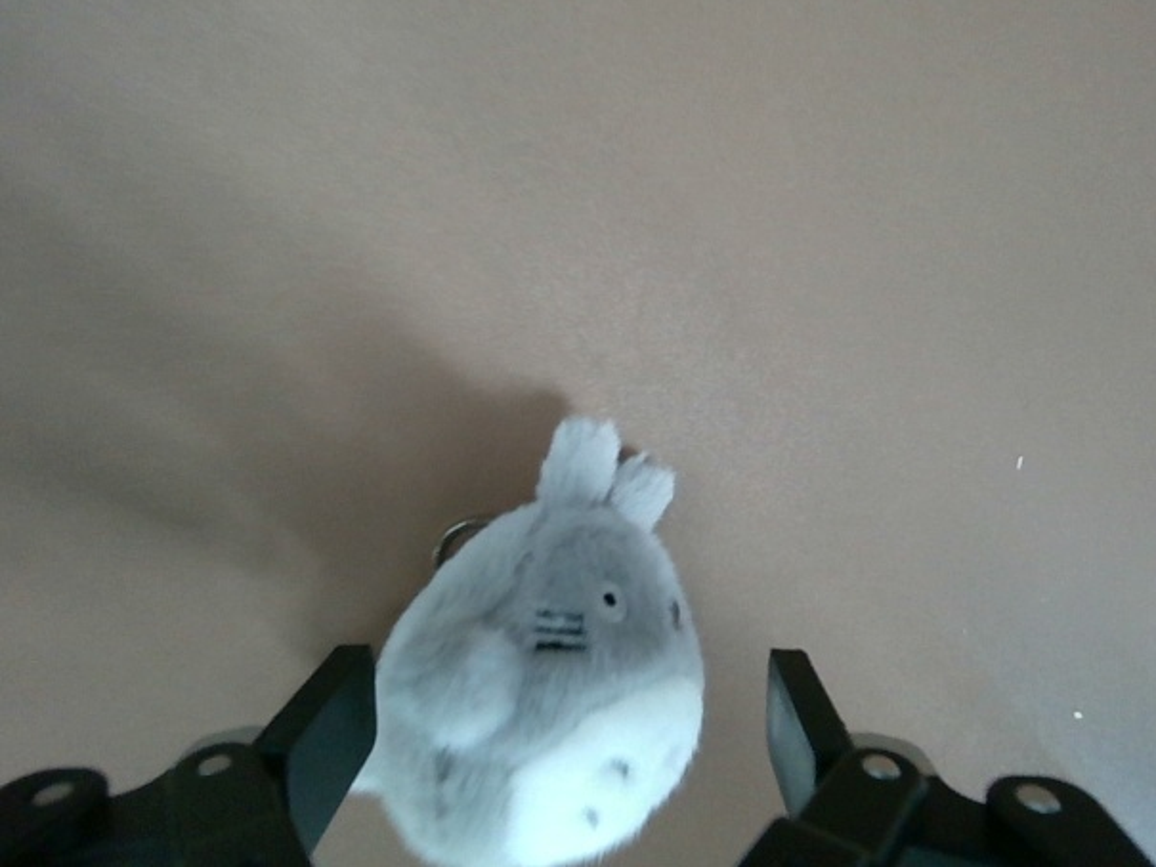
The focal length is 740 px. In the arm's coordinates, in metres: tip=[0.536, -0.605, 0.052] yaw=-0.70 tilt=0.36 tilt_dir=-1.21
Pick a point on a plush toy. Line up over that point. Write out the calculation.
Plush toy: pixel (541, 675)
Spot straight below the gripper: (570, 696)
Offset right in the picture ≈ -0.007 m
Offset up in the picture ≈ 0.011 m
Picture right, in the arm's axes = (cos(yaw), sin(yaw)) = (cos(-0.70), sin(-0.70)) = (0.765, -0.644)
Picture up, in the arm's axes = (-sin(yaw), cos(yaw)) = (0.644, 0.765)
Move = offset right × picture right + offset up × picture up = -0.007 × (0.765, -0.644) + 0.011 × (0.644, 0.765) = (0.002, 0.013) m
Goal = tip + move = (0.536, -0.605) + (0.002, 0.013) = (0.538, -0.592) m
Length of the move = √(0.002² + 0.013²) = 0.013 m
Already lined up (within 0.02 m)? 0.013 < 0.02, so yes
